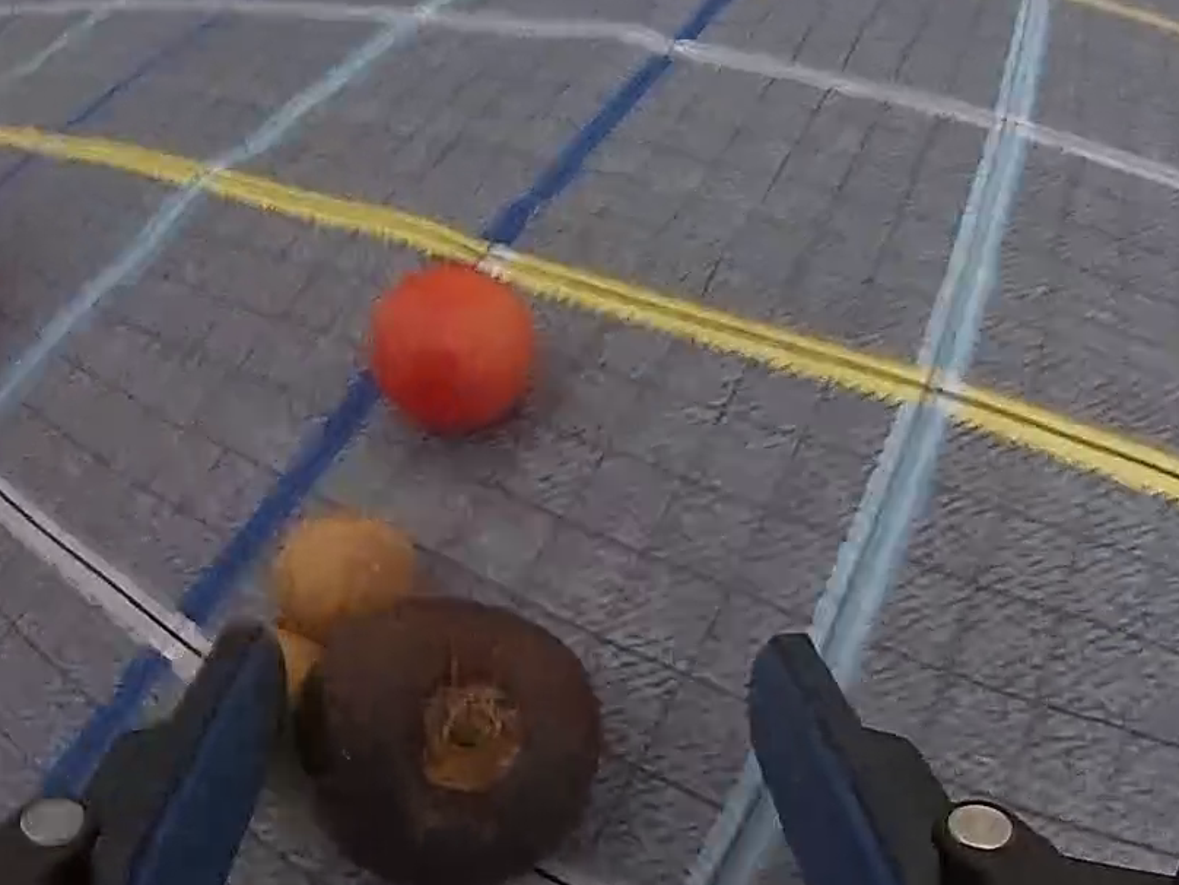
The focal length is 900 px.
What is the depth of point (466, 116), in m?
0.250
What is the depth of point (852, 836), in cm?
7.8
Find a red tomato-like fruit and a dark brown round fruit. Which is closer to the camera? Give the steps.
Red tomato-like fruit: at (450, 326), depth ≈ 15.8 cm
Dark brown round fruit: at (450, 735), depth ≈ 10.6 cm
Depths: 10.6 < 15.8
Closer to the camera: dark brown round fruit
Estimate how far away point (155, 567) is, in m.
0.164
